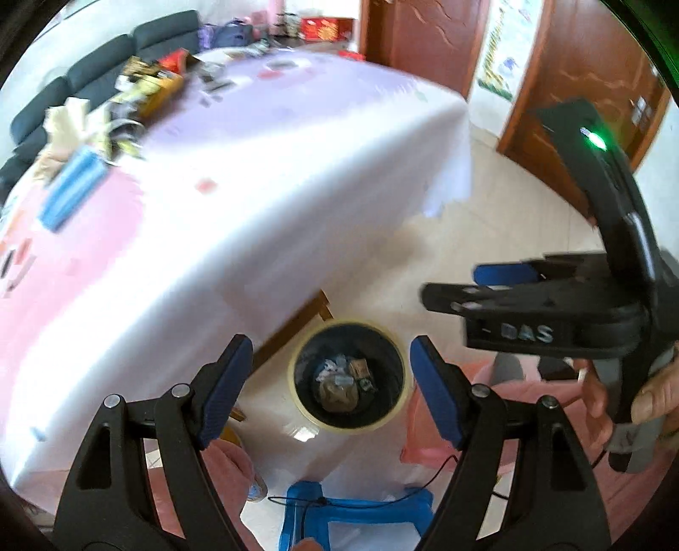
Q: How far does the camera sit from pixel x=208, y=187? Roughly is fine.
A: 14 centimetres.
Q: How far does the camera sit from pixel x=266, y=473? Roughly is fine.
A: 55 centimetres.
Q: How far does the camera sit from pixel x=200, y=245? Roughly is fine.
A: 12 centimetres.
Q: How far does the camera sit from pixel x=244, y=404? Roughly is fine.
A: 66 centimetres.
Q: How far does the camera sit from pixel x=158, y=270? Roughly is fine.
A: 11 centimetres.
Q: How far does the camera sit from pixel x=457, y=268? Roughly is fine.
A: 96 centimetres.
